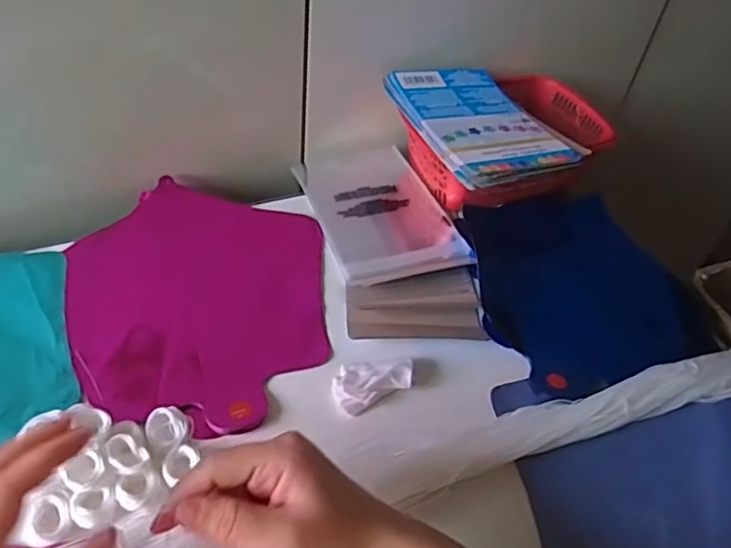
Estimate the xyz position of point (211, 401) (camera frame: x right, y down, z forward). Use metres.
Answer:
(-0.110, 0.090, 0.450)

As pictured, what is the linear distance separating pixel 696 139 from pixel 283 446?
1.07 metres

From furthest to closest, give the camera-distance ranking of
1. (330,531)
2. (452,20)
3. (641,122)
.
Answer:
(641,122), (452,20), (330,531)

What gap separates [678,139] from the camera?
1.10 metres

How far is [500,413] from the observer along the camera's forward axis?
0.47 m

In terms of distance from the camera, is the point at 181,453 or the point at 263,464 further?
the point at 181,453

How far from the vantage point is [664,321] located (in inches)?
23.90

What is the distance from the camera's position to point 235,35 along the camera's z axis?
66.6cm

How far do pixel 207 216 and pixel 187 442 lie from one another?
226mm

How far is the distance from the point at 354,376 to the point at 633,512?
0.22 metres

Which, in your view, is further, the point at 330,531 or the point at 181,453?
the point at 181,453

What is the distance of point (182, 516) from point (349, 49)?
512 millimetres

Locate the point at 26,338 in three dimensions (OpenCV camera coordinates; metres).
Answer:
(-0.254, 0.047, 0.474)

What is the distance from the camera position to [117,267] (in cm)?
52.7

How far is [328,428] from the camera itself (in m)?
0.45

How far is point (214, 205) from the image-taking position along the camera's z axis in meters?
0.59

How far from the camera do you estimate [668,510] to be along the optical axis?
44.5cm

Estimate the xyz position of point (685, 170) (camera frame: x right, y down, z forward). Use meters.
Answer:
(0.625, -0.202, 1.153)

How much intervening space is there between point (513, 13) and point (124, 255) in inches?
19.61

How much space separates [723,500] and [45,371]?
50.5 centimetres

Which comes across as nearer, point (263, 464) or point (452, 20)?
point (263, 464)

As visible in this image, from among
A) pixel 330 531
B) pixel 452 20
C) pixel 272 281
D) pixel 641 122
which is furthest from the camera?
pixel 641 122

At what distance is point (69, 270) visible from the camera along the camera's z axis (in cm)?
52.2
